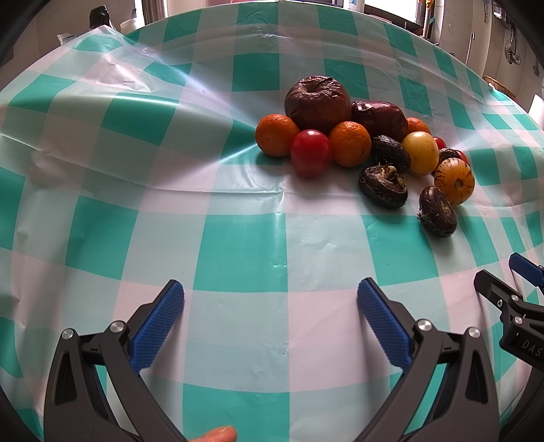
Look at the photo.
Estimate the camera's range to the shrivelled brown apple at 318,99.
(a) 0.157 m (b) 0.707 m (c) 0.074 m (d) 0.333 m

a

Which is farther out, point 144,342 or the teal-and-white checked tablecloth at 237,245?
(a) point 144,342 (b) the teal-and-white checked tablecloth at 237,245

b

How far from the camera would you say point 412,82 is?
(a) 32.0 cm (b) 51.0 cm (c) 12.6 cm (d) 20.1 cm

d

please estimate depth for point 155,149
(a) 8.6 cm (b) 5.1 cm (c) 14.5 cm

c

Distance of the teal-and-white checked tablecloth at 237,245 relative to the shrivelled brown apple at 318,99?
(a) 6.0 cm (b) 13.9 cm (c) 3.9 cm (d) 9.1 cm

b

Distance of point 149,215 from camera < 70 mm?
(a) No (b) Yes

a

